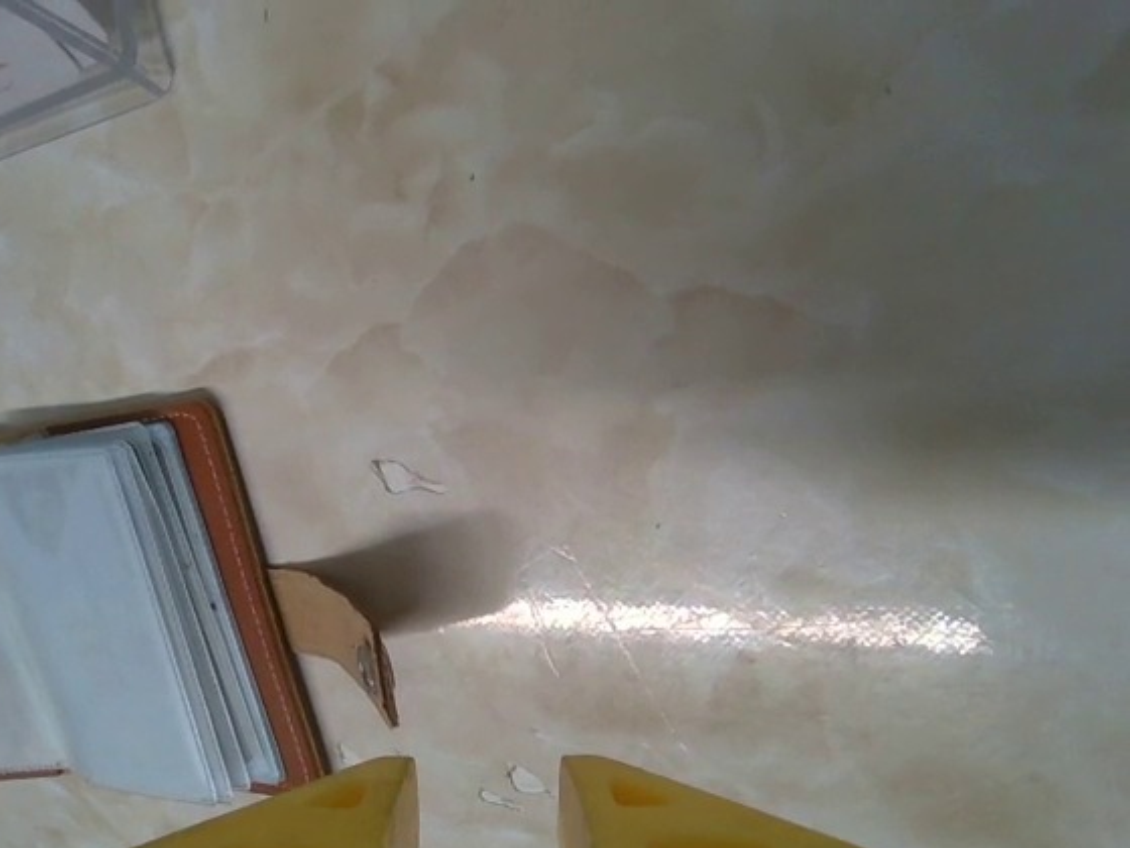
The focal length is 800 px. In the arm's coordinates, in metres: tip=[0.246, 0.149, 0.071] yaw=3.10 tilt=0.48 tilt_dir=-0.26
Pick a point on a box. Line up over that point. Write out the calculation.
Box: pixel (21, 79)
Going straight down, the gripper lands at: (641, 580)
Offset right in the picture ≈ -0.135 m
Offset up in the picture ≈ 0.090 m
Picture right, in the arm's axes = (cos(yaw), sin(yaw)) = (cos(3.10), sin(3.10)) = (-0.999, 0.042)
Picture up, in the arm's axes = (-sin(yaw), cos(yaw)) = (-0.042, -0.999)
Move = offset right × picture right + offset up × picture up = -0.135 × (-0.999, 0.042) + 0.090 × (-0.042, -0.999) = (0.131, -0.096) m
New position = tip + move = (0.246, 0.149) + (0.131, -0.096) = (0.377, 0.053) m
Distance to move = √(0.131² + (-0.096)²) = 0.162 m
Already lined up (within 0.02 m)? 0.162 ≥ 0.02, so no
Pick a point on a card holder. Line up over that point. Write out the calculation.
Card holder: pixel (220, 584)
Going straight down, the gripper lands at: (641, 580)
Offset right in the picture ≈ -0.097 m
Offset up in the picture ≈ -0.019 m
Picture right, in the arm's axes = (cos(yaw), sin(yaw)) = (cos(3.10), sin(3.10)) = (-0.999, 0.042)
Picture up, in the arm's axes = (-sin(yaw), cos(yaw)) = (-0.042, -0.999)
Move = offset right × picture right + offset up × picture up = -0.097 × (-0.999, 0.042) + (-0.019) × (-0.042, -0.999) = (0.098, 0.015) m
New position = tip + move = (0.246, 0.149) + (0.098, 0.015) = (0.344, 0.164) m
Distance to move = √(0.098² + 0.015²) = 0.099 m
Already lined up (within 0.02 m)? 0.099 ≥ 0.02, so no
